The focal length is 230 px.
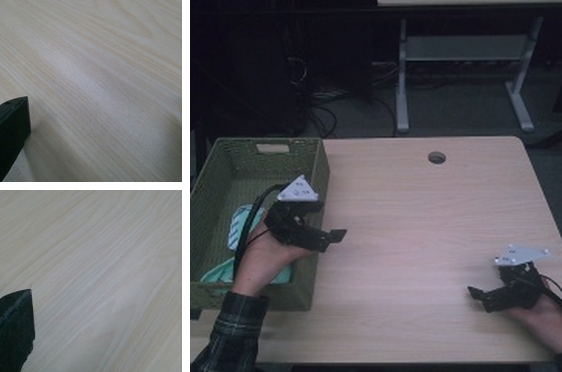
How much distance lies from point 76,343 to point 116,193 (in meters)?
0.25

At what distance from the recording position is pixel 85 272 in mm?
286

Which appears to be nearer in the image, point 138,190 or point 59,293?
point 59,293

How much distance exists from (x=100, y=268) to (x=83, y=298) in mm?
47

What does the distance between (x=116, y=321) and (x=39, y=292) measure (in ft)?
0.31

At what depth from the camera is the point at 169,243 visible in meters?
0.31

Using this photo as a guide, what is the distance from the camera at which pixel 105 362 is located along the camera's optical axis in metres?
0.23

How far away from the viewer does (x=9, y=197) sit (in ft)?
1.21

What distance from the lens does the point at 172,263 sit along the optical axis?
289 millimetres

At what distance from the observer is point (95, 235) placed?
320 mm

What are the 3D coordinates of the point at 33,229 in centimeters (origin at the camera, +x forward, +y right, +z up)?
(33.0, -8.0, 7.1)

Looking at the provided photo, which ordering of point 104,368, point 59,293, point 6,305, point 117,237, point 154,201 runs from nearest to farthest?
1. point 6,305
2. point 104,368
3. point 59,293
4. point 117,237
5. point 154,201

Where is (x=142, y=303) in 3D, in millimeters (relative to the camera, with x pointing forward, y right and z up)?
(260, 58, -25)

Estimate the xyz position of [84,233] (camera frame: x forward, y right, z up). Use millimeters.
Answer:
(322, -8, 66)

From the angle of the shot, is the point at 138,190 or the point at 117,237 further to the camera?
the point at 138,190

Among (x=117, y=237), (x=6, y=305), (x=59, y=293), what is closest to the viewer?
(x=6, y=305)

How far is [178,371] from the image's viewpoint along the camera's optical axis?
0.714 feet

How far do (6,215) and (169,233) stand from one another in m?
0.24

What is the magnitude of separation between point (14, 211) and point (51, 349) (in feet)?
0.72

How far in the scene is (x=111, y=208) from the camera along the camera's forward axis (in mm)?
350

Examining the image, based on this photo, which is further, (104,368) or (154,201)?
(154,201)

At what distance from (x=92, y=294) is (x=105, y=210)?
146mm

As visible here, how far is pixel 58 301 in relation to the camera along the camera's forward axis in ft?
0.87
